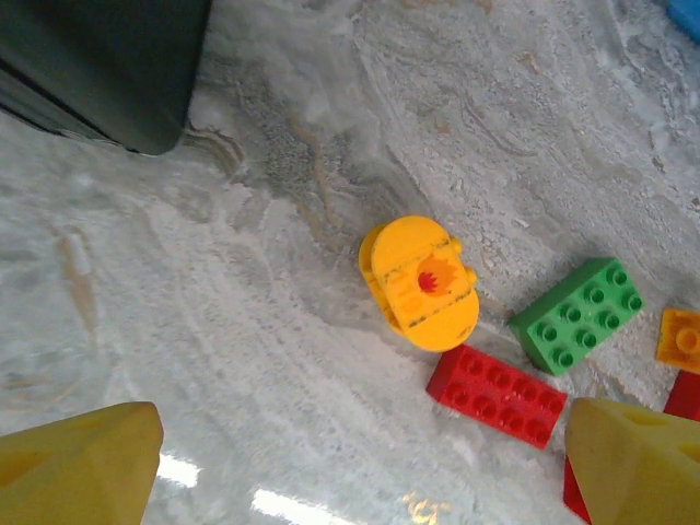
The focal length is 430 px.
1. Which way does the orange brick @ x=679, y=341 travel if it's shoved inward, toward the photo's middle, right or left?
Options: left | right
left
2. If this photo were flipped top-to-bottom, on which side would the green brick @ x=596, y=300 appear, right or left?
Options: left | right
right
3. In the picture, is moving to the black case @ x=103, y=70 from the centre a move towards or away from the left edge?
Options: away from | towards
towards
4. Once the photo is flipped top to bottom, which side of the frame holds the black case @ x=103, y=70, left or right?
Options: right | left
left
